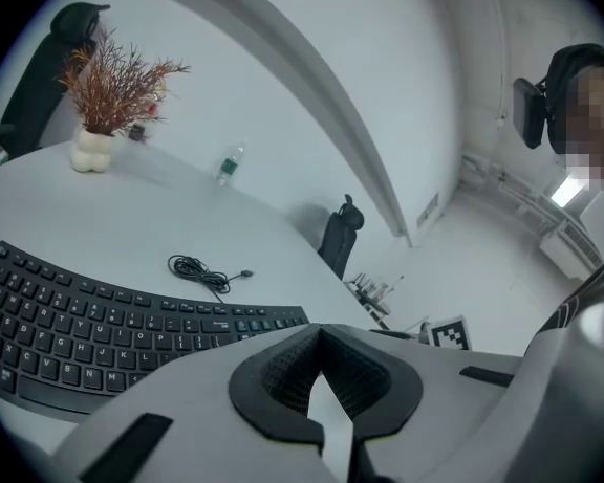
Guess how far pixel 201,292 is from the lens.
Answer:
About 20.3 centimeters.
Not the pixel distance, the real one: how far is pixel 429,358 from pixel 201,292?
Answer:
About 25.5 centimeters.
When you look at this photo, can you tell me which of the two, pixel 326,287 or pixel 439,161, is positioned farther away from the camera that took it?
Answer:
Pixel 439,161.
